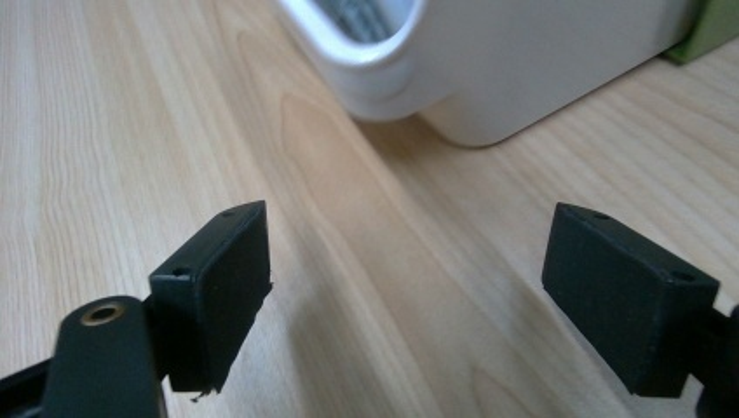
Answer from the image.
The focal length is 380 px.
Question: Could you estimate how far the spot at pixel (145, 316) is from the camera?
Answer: It's roughly 62 mm from the lens.

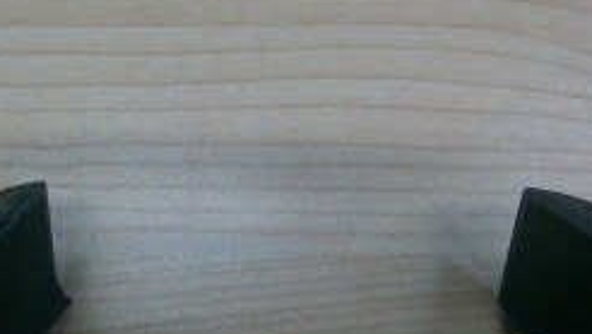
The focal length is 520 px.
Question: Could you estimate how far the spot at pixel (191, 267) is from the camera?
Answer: It's roughly 99 mm from the lens.

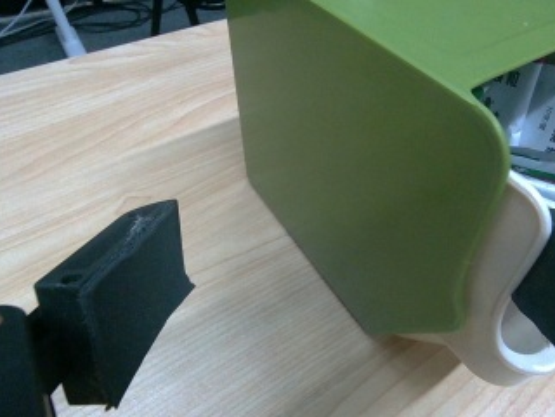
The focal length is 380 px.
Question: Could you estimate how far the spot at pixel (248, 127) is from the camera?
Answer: It's roughly 196 mm from the lens.

